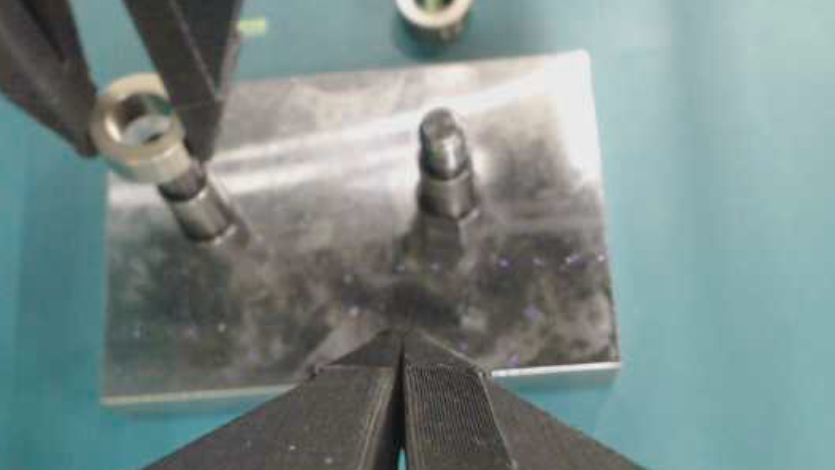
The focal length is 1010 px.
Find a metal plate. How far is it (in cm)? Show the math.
Location: (538, 231)
Opposite edges: (106, 246), (603, 211)
Apparent size = √((603 − 106)² + (246 − 211)²) = 498 px
Physical size ≈ 14.8 cm
Distance = focal length × physical size / apparent size = 1010 × 14.8 / 498 = 30.0 cm
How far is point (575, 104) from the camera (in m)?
0.304
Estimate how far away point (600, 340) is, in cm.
28.3
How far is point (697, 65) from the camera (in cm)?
32.8
